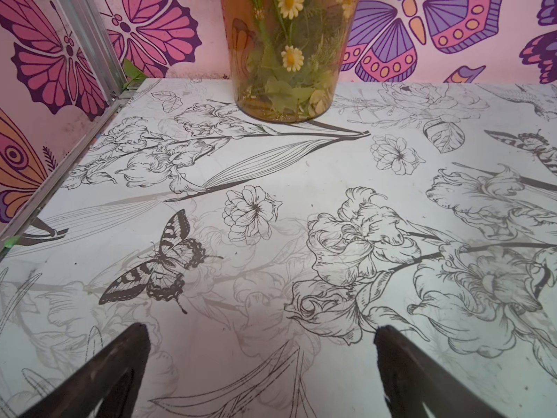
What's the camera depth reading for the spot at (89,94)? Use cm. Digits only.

34.6

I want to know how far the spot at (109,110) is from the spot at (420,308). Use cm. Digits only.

43.1

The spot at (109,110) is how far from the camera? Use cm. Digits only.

32.8

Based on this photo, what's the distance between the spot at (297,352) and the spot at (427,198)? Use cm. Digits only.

18.2

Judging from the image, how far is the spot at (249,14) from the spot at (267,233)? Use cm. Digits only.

20.4

